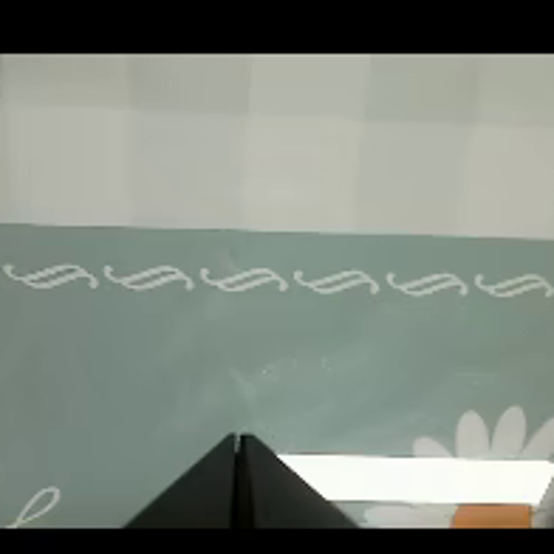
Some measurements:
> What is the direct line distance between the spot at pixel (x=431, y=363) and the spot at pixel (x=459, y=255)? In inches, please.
Somewhere around 1.9 in.
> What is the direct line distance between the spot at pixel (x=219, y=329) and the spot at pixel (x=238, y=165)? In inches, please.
Somewhere around 2.6 in.
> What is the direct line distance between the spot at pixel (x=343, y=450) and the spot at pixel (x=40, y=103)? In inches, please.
Somewhere around 7.4 in.
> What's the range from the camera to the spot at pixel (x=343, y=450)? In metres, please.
Depth: 0.287 m.
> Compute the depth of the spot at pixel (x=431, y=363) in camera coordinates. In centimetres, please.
The depth is 27.9 cm.
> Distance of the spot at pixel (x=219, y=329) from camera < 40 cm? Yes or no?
Yes.
